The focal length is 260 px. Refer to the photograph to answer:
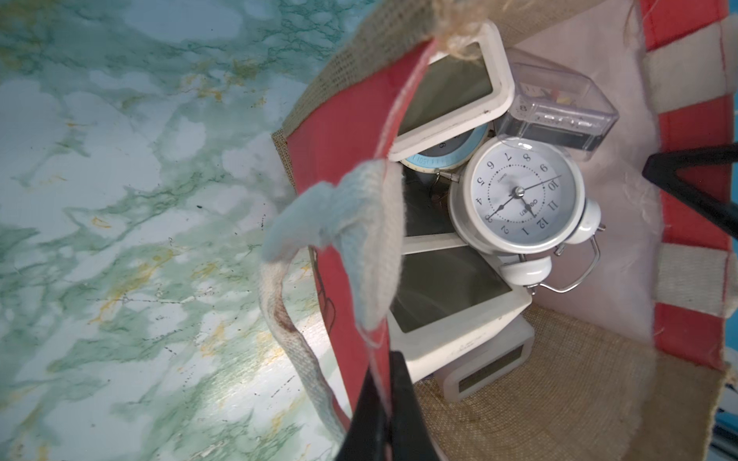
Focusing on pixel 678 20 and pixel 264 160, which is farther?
pixel 264 160

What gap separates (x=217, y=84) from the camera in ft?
0.79

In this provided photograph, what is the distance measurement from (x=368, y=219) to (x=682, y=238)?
9.16 inches

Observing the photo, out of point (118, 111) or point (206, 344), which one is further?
point (206, 344)

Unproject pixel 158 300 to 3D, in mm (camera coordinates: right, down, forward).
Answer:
(-182, 56, 240)

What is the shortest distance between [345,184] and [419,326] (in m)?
0.10

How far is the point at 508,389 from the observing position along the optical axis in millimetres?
230

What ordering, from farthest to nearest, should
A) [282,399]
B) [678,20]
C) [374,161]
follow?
[282,399]
[678,20]
[374,161]

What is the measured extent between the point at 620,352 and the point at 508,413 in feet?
0.34

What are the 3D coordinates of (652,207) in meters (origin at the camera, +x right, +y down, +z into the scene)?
(0.199, -0.015, 0.174)

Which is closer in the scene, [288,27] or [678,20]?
[678,20]

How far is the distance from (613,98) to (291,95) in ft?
0.87

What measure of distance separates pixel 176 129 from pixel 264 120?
73 mm

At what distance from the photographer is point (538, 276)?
17.5 centimetres

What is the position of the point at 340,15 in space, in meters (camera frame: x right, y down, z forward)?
(-0.031, -0.219, 0.277)

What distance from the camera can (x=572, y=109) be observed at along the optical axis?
0.15 metres

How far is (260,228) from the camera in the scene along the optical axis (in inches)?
10.45

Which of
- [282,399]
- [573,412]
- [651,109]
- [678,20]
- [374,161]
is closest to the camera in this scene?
[374,161]

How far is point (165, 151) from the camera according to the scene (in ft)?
0.76

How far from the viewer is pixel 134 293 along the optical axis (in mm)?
233

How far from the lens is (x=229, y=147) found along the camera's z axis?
0.25 meters

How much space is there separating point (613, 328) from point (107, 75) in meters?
0.45

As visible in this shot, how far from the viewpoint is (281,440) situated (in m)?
0.29
